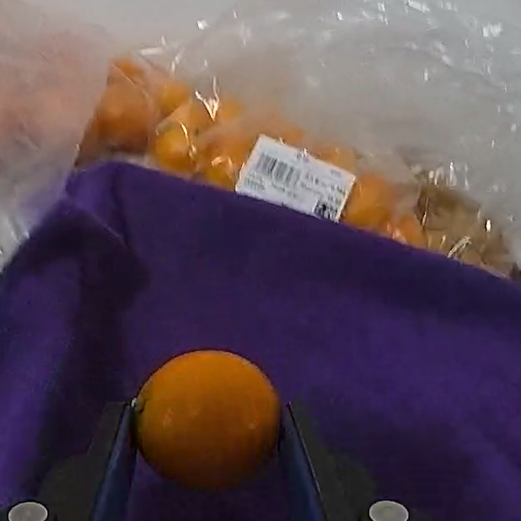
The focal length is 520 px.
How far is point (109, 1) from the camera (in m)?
0.308
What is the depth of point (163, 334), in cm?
19.2
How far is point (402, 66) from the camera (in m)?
0.287
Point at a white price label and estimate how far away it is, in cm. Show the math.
Position in the image: (287, 176)
Edge pixels: (246, 162), (347, 199)
Apparent size = √((347 - 246)² + (199 - 162)²) = 108 px
True size ≈ 5.8 cm
Distance from the camera = focal length · true size / apparent size = 520 · 5.8 / 108 = 27.9 cm
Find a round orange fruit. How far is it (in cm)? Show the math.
Position in the image: (206, 416)
Edge pixels: (136, 420), (279, 420)
Apparent size = 279 - 136 = 143 px
True size ≈ 3.2 cm
Distance from the camera = focal length · true size / apparent size = 520 · 3.2 / 143 = 11.6 cm
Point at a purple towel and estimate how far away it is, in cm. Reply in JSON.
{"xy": [450, 378], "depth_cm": 22.9}
